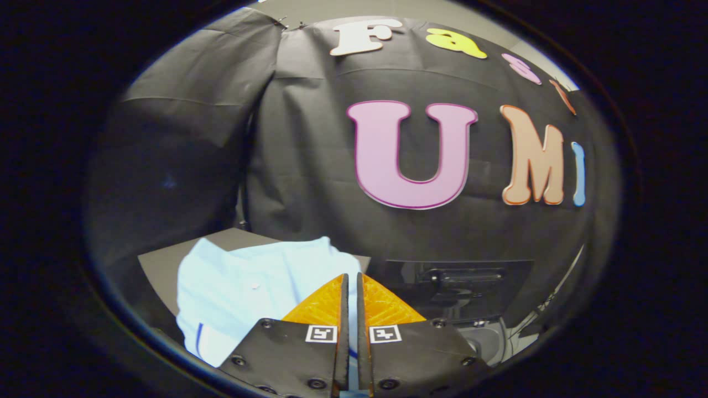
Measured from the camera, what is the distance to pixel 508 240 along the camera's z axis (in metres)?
0.370

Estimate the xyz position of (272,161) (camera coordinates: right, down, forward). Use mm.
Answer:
(-249, -151, 472)

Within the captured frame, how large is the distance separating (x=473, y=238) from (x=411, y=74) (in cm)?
54.1

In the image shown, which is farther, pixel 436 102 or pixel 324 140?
pixel 324 140

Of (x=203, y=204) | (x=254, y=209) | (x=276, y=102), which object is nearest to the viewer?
(x=203, y=204)

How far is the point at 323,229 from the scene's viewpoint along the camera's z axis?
1.666 ft

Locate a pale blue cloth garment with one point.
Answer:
(244, 293)

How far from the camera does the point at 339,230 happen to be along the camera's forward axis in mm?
495

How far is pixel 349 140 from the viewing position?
0.444 m

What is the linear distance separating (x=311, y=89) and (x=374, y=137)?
0.908 feet

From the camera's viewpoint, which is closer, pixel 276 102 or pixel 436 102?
pixel 436 102

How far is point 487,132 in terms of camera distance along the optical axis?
1.098 ft

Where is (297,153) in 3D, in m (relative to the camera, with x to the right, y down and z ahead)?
(-0.168, -0.168, 0.470)

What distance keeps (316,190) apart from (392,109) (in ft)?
1.069

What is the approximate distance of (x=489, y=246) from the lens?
0.390 m

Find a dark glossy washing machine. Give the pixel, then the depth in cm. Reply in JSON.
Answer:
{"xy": [470, 288], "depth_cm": 27.7}

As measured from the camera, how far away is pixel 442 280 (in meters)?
0.290

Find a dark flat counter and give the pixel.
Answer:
(166,266)

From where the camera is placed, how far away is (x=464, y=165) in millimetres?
371

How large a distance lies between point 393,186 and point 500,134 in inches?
13.54
